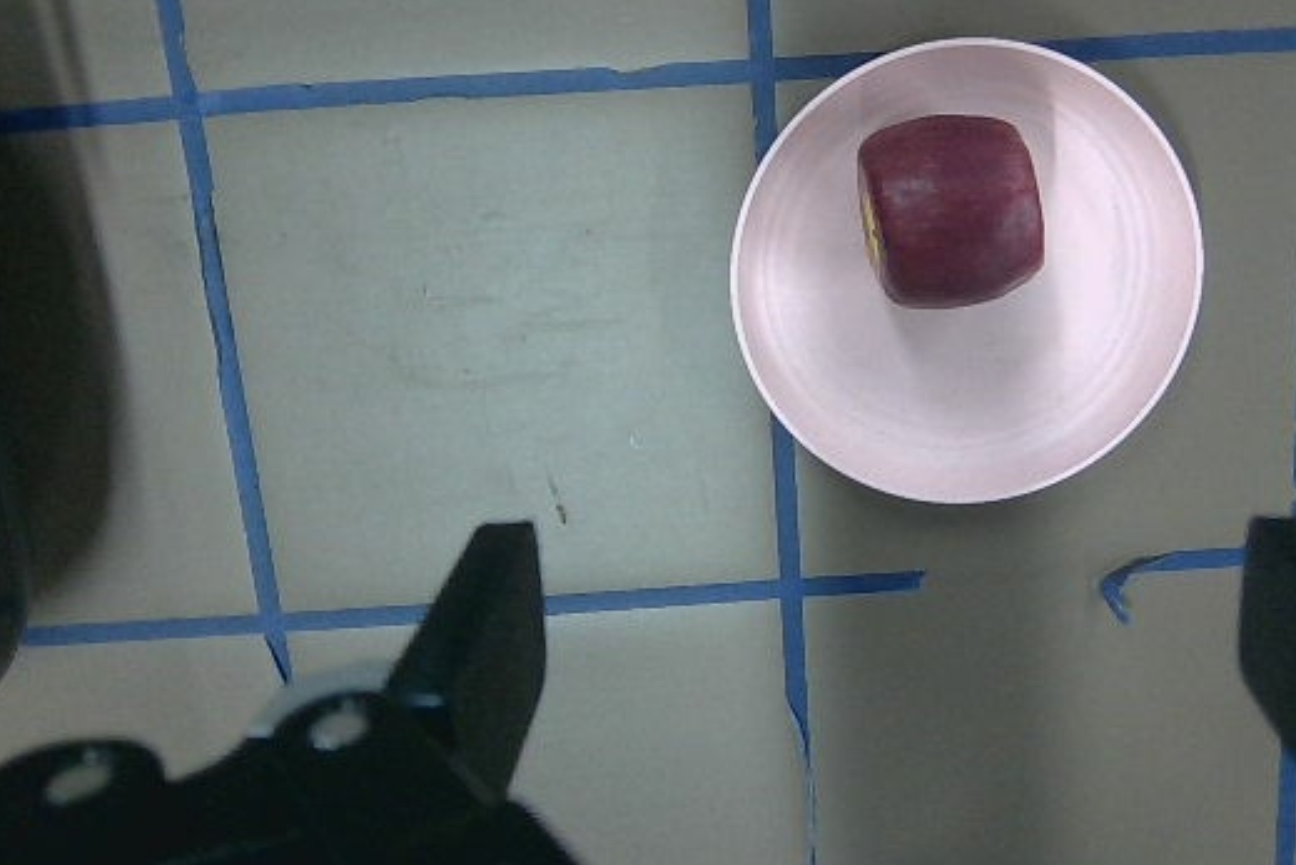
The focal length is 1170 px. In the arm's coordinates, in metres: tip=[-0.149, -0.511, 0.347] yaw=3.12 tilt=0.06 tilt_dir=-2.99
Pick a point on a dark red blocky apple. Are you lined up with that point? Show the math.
Dark red blocky apple: pixel (948, 208)
Going straight down, the gripper lands at: (806, 200)
Offset right in the image ≈ 0.049 m
Offset up in the image ≈ 0.006 m
Image right, in the arm's axes = (cos(yaw), sin(yaw)) = (cos(3.12), sin(3.12)) = (-1.000, 0.022)
Image up, in the arm's axes = (-sin(yaw), cos(yaw)) = (-0.022, -1.000)
Move = offset right × image right + offset up × image up = 0.049 × (-1.000, 0.022) + 0.006 × (-0.022, -1.000) = (-0.049, -0.005) m
Goal = tip + move = (-0.149, -0.511) + (-0.049, -0.005) = (-0.198, -0.516) m
Distance to move = √((-0.049)² + (-0.005)²) = 0.049 m
Lined up (within 0.02 m)? 0.049 ≥ 0.02, so no
